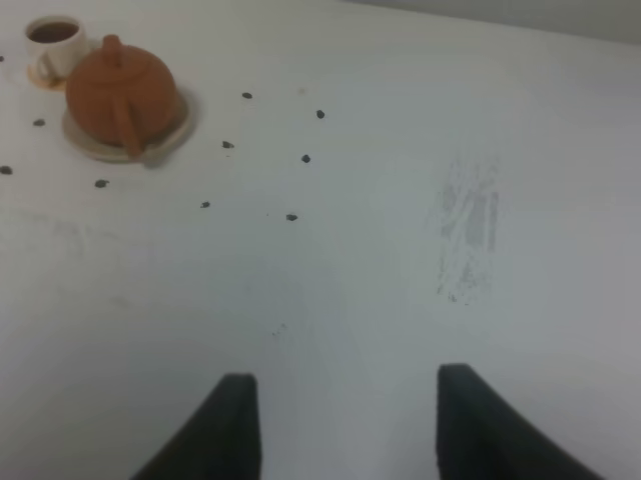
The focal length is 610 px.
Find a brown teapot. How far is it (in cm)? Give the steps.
Position in the image: (121, 89)
Endpoints: (94, 138), (151, 53)
Apparent size = √((151 − 94)² + (138 − 53)²) = 102 px
Actual size ≈ 8.3 cm
Distance from the camera = focal length × actual size ÷ apparent size = 610 × 8.3 ÷ 102 = 49.6 cm
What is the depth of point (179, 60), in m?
0.60
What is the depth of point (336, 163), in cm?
52.7
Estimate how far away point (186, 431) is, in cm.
9.4
